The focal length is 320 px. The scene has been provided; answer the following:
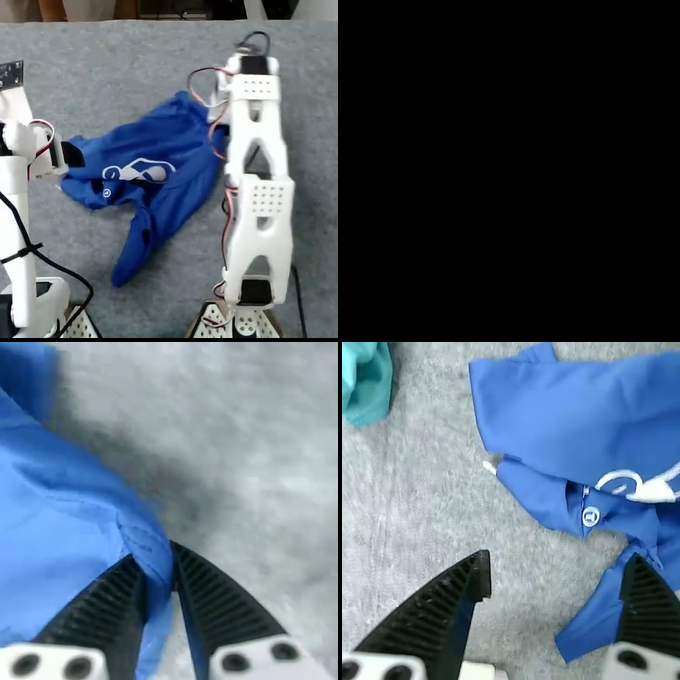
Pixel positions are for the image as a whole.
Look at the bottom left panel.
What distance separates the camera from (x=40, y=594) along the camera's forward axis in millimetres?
164

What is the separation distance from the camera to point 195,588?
0.106 m

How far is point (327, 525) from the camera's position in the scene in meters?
0.155

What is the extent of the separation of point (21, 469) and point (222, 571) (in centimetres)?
8.1

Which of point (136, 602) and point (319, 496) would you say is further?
point (319, 496)

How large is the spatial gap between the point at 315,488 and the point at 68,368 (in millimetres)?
121

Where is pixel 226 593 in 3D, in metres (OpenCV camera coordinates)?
(0.018, 0.026, 0.101)

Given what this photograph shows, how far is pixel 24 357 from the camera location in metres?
0.129

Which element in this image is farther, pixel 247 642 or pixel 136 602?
pixel 136 602

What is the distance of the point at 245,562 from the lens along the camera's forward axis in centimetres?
16.9

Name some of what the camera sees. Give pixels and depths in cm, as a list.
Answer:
- blue shirt (42,517): 15.1 cm

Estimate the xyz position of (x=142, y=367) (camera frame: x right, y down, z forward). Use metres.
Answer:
(-0.011, -0.059, 0.132)

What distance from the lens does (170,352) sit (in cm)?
12.8

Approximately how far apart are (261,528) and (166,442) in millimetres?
64

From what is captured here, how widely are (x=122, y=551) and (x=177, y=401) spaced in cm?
7.1

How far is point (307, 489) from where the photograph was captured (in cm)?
14.8

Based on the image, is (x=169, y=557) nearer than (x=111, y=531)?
Yes

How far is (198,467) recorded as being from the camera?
14.9cm
